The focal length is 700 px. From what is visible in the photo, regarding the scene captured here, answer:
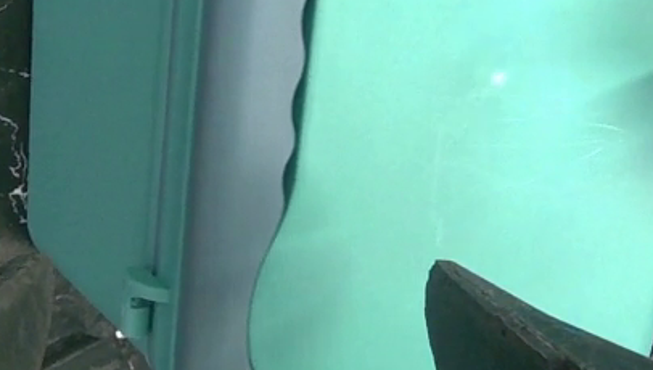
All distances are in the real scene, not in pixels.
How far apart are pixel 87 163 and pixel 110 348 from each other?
14.9 centimetres

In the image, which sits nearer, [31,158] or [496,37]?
[496,37]

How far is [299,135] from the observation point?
6.55 inches

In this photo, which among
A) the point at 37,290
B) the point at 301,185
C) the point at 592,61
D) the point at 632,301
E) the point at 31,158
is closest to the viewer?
the point at 37,290

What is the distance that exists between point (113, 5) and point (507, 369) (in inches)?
5.97

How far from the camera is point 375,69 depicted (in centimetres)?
16.9

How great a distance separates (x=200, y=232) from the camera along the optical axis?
6.51 inches

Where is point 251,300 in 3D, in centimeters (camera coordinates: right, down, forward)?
(-1.9, 2.9, 17.2)

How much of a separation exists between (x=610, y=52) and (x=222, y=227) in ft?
0.371

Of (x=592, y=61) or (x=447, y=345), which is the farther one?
(x=592, y=61)

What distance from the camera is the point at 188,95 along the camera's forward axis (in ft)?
0.537

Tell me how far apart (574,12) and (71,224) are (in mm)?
172

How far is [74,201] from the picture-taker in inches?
9.25

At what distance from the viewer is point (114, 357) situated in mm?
342

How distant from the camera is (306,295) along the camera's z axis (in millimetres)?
177

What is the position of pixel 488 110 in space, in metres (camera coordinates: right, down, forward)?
(0.041, -0.019, 0.184)

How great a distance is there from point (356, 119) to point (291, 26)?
2.8cm

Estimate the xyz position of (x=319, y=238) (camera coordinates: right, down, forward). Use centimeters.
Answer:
(-0.2, 1.3, 17.4)

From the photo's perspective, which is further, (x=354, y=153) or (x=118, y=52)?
(x=118, y=52)

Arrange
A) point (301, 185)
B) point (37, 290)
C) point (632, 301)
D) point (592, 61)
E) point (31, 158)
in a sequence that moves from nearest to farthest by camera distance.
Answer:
1. point (37, 290)
2. point (301, 185)
3. point (592, 61)
4. point (632, 301)
5. point (31, 158)

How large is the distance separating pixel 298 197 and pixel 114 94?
0.233 feet

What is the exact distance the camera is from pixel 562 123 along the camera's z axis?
194mm

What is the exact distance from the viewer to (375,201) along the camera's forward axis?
0.177 metres
